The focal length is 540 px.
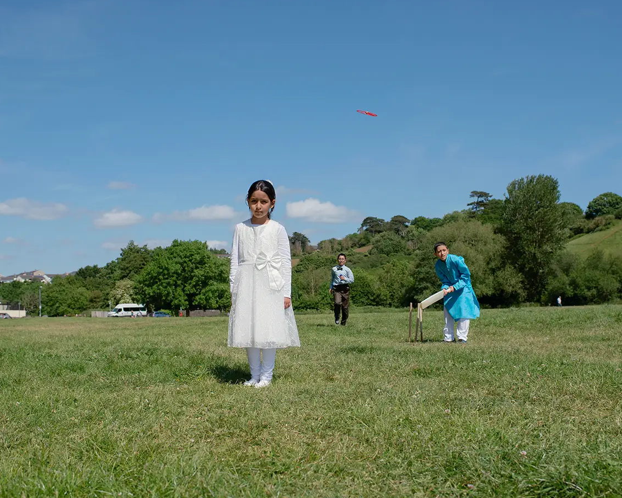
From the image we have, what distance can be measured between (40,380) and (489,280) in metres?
58.7

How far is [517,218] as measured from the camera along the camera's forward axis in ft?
208

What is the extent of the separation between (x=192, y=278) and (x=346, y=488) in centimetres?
6953

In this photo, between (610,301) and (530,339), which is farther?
(610,301)

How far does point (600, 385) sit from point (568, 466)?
287 centimetres

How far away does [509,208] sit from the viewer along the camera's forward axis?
64.1 meters

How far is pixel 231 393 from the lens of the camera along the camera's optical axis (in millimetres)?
5726

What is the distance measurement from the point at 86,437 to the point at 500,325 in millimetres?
12639

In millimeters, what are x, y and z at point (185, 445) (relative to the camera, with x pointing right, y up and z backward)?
(-888, -1390, -3801)

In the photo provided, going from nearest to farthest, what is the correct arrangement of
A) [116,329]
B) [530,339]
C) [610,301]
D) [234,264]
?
[234,264], [530,339], [116,329], [610,301]

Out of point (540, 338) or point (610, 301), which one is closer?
point (540, 338)

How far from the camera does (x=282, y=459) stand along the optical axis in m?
3.49

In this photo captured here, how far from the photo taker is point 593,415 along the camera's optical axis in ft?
14.6

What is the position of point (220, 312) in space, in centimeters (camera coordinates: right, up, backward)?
(-1067, -751, -6343)

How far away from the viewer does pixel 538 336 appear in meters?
12.1

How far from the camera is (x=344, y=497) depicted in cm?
291

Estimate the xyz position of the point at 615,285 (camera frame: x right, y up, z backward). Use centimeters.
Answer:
(3460, -414, -6075)

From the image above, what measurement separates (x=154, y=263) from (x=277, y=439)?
72.6 meters

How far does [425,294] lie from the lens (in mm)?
63365

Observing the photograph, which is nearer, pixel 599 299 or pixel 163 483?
pixel 163 483

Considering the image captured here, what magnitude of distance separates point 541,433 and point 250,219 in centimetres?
426

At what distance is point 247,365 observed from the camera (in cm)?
784

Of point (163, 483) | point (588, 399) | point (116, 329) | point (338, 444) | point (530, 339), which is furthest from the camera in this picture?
point (116, 329)
